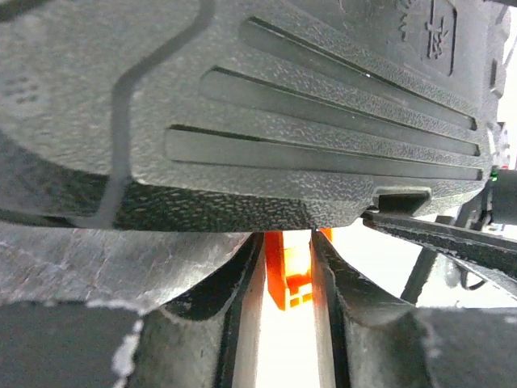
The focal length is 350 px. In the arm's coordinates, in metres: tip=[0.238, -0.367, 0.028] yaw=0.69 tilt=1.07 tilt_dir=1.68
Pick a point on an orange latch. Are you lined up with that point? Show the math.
Orange latch: at (296, 282)
Spot straight below the gripper: (288, 238)
Gap right in the picture: about -0.004 m
Gap up in the picture: about -0.016 m
Picture right, in the arm's axes = (cos(yaw), sin(yaw)) = (cos(0.69), sin(0.69)) = (0.771, 0.637)
Picture up, in the arm's axes = (-sin(yaw), cos(yaw)) = (-0.637, 0.771)
Move = gap right * picture right + gap up * picture up = -0.004 * (0.771, 0.637) + (-0.016) * (-0.637, 0.771) = (0.007, -0.015) m
Goal = tip + move = (0.238, -0.367) + (0.007, -0.015) = (0.245, -0.382) m
Length of the move = sqrt(0.007^2 + (-0.015)^2) = 0.017 m
Lined up (within 0.02 m)? 0.017 < 0.02, so yes
